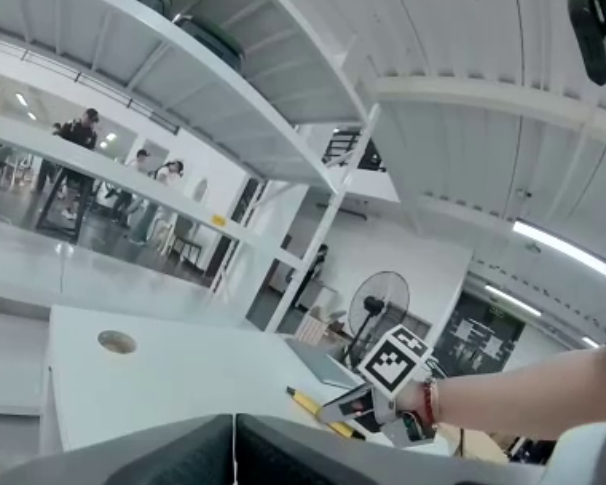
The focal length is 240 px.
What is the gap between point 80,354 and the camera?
19.2 centimetres

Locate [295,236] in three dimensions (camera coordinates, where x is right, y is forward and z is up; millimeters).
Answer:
(-160, 5709, 133)

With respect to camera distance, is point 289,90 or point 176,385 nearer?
point 176,385

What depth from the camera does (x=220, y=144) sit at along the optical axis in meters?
1.344

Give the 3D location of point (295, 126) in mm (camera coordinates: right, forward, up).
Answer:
(-25, 1749, 830)

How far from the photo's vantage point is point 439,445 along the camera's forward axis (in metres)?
0.488

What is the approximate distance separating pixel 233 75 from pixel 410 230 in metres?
4.802

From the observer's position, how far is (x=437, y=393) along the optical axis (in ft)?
0.917

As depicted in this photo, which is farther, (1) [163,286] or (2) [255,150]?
(2) [255,150]

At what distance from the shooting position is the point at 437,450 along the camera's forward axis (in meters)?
0.454

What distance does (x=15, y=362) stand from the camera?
448 mm

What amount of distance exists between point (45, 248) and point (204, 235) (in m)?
3.181

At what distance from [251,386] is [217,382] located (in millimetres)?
66

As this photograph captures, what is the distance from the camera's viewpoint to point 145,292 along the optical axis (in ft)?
2.852

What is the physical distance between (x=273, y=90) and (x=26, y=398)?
194.5cm

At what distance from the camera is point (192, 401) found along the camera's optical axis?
242 millimetres

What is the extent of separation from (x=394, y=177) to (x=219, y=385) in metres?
3.575

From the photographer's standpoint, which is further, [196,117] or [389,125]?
[389,125]

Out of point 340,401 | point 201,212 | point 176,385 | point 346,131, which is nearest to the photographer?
point 176,385

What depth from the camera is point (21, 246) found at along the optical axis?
54.6 cm

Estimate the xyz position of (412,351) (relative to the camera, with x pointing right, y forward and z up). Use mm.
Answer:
(155, 311, -140)

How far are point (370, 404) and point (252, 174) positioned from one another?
1.533 metres

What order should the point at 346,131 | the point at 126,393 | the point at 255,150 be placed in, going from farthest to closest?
the point at 346,131
the point at 255,150
the point at 126,393
